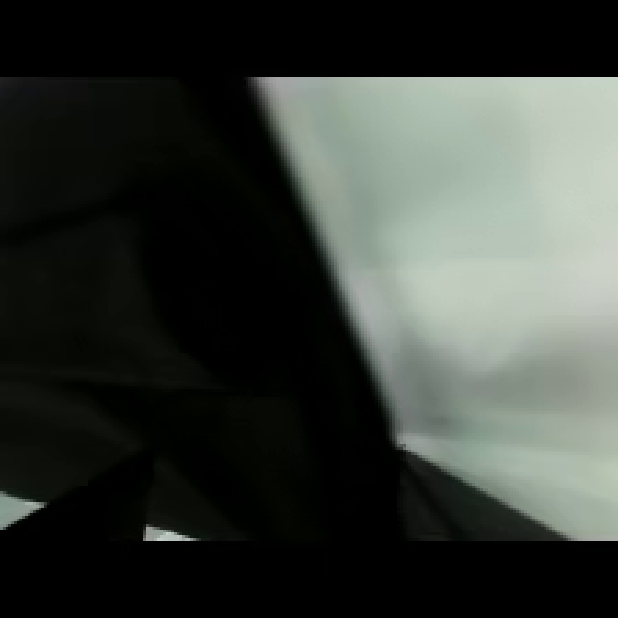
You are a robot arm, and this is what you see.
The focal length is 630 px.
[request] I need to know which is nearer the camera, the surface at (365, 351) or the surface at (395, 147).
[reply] surface at (395, 147)
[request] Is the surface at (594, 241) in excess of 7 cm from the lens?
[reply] yes
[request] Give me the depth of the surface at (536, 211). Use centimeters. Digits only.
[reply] 12.9
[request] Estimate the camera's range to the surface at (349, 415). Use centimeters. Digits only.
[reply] 19.4
